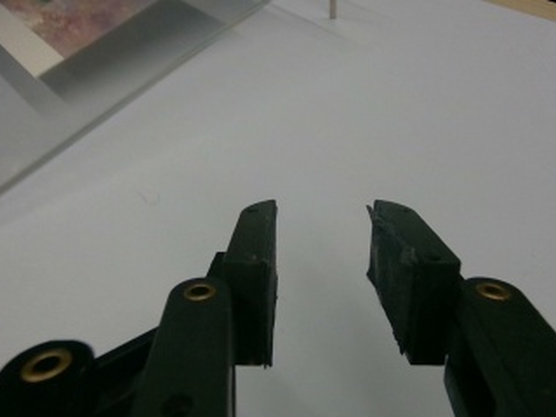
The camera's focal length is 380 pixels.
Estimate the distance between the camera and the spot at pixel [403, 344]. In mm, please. ~82 mm.
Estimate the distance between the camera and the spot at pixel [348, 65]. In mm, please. ~292 mm.
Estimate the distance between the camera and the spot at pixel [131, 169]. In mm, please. ~231 mm.
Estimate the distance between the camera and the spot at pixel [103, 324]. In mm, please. ~172 mm.
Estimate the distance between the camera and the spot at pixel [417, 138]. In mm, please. ~237 mm.
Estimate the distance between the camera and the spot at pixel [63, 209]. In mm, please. ~214 mm.
